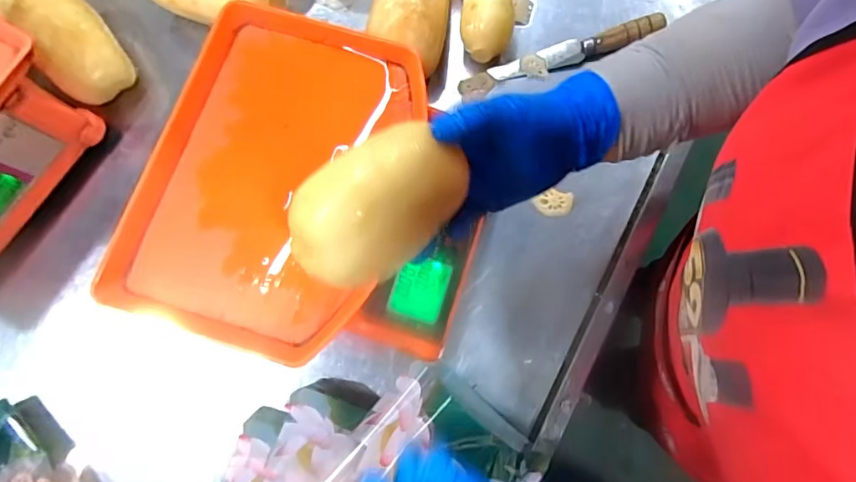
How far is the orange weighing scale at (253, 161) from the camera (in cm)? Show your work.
Edge pixels: (156, 143), (475, 250)
Physical size ≈ 32.0 cm
Apparent size = √((475 - 156)² + (250 - 143)²) = 336 px
Focal length ≈ 500 px
Distance = focal length · physical size / apparent size = 500 · 32.0 / 336 = 47.6 cm
